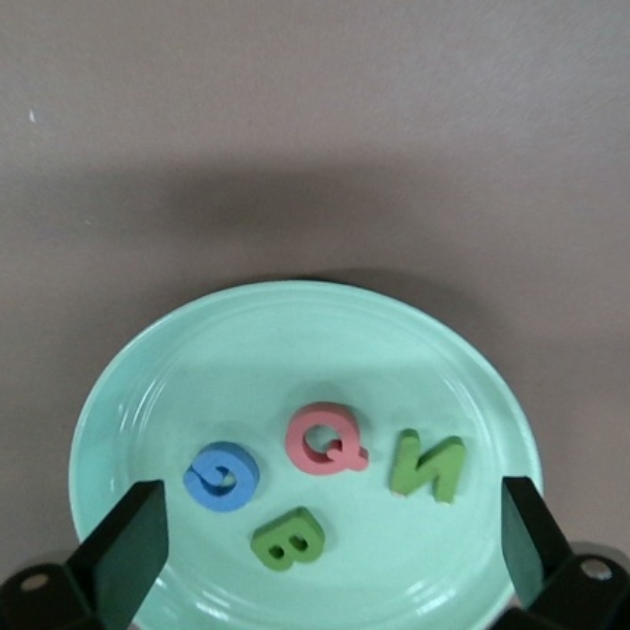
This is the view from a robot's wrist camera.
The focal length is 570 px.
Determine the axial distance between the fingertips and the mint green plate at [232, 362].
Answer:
Roughly 8.3 cm ahead of the tips.
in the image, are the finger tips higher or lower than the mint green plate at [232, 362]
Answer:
The finger tips are lower in the image.
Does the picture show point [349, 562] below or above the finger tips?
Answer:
In the picture, point [349, 562] is below the finger tips.
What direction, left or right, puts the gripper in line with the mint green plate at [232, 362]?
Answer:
I'd say left.
